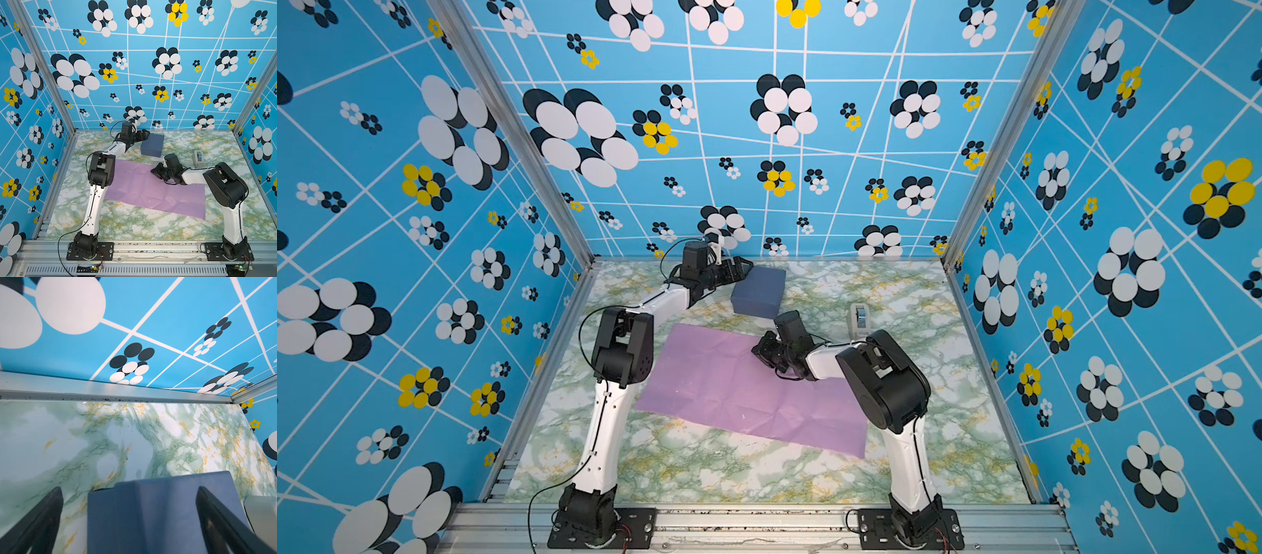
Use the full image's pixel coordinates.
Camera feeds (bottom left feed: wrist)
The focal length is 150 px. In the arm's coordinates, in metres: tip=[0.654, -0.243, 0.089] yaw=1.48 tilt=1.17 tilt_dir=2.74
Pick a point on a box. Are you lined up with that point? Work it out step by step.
Box: pixel (137, 516)
Spot straight below the gripper: (127, 495)
Error right in the picture ≈ 0.002 m
Error up in the picture ≈ -0.011 m
Picture right, in the arm's axes = (cos(yaw), sin(yaw)) = (cos(1.48), sin(1.48)) = (0.091, 0.996)
Picture up, in the arm's axes = (-sin(yaw), cos(yaw)) = (-0.996, 0.091)
Move = error right * picture right + error up * picture up = 0.002 * (0.091, 0.996) + (-0.011) * (-0.996, 0.091) = (0.011, 0.001) m
Goal = tip + move = (0.654, -0.243) + (0.011, 0.001) = (0.665, -0.242) m
Distance to move = sqrt(0.011^2 + 0.001^2) = 0.011 m
Lined up (within 0.02 m)? 0.011 < 0.02, so yes
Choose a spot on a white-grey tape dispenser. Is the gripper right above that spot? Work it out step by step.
White-grey tape dispenser: pixel (264, 516)
Spot straight below the gripper: (127, 495)
Error right in the picture ≈ 0.334 m
Error up in the picture ≈ -0.010 m
Picture right, in the arm's axes = (cos(yaw), sin(yaw)) = (cos(1.48), sin(1.48)) = (0.091, 0.996)
Picture up, in the arm's axes = (-sin(yaw), cos(yaw)) = (-0.996, 0.091)
Move = error right * picture right + error up * picture up = 0.334 * (0.091, 0.996) + (-0.010) * (-0.996, 0.091) = (0.040, 0.332) m
Goal = tip + move = (0.654, -0.243) + (0.040, 0.332) = (0.694, 0.089) m
Distance to move = sqrt(0.040^2 + 0.332^2) = 0.334 m
Lined up (within 0.02 m)? 0.334 >= 0.02, so no
